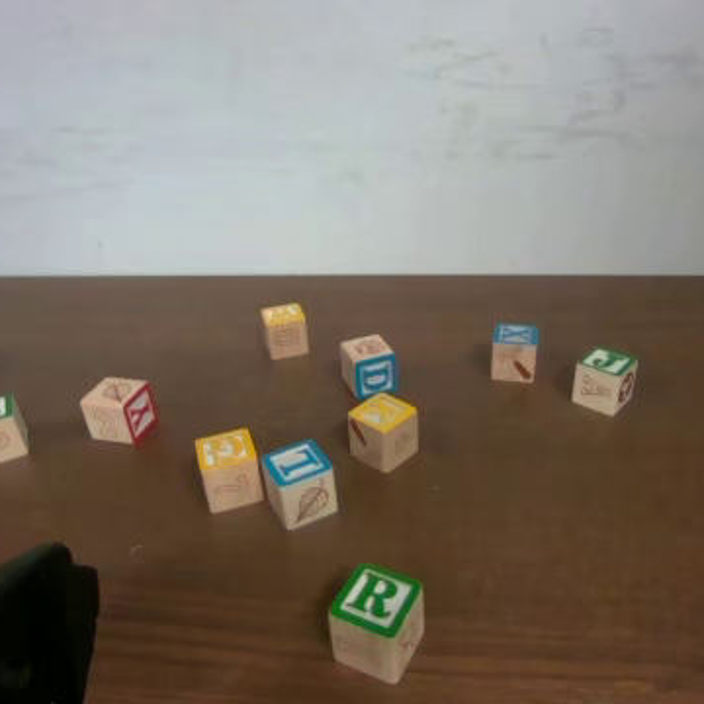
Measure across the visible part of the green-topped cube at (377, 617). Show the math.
True size ~ 4.0 cm
Edges: (357, 667), (396, 574)
Apparent size = sqrt((396 - 357)**2 + (667 - 574)**2) = 101 px
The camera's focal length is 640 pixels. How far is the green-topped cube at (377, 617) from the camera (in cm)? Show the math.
Distance from the camera = focal length * true size / apparent size = 640 * 4.0 / 101 = 25.3 cm
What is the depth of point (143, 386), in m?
0.407
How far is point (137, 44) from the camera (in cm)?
54.1
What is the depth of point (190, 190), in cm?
60.3
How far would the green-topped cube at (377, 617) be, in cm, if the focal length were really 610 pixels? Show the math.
Distance from the camera = focal length * true size / apparent size = 610 * 4.0 / 101 = 24.2 cm
